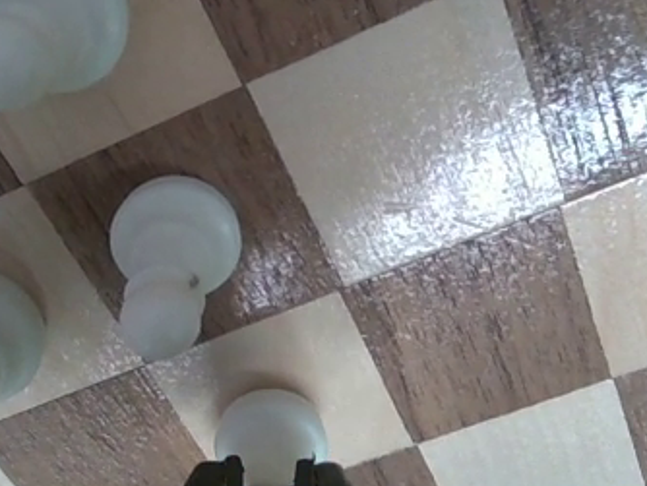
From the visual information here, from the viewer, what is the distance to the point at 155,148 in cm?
8.9

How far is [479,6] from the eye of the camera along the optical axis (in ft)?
0.28

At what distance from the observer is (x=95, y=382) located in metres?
0.11

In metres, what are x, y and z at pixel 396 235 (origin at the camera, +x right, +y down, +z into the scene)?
(0.009, -0.001, 0.098)

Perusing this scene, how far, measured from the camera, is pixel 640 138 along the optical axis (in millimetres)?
94

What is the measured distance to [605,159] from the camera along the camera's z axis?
95 mm

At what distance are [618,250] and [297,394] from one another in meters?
0.05

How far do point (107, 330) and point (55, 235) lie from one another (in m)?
0.02

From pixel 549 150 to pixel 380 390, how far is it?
41 millimetres

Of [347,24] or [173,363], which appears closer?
[347,24]

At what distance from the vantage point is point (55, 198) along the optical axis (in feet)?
0.30

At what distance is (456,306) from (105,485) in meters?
0.06

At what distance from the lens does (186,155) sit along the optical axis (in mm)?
90

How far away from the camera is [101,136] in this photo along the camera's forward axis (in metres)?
0.09

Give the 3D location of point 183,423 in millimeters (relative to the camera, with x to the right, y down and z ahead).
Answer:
(-21, 27, 111)

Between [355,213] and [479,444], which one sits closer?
[355,213]

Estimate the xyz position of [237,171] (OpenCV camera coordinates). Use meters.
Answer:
(-0.011, -0.009, 0.092)

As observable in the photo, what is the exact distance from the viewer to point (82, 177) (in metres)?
0.09

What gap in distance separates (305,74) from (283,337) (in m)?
0.04

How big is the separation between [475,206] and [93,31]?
5.0 cm
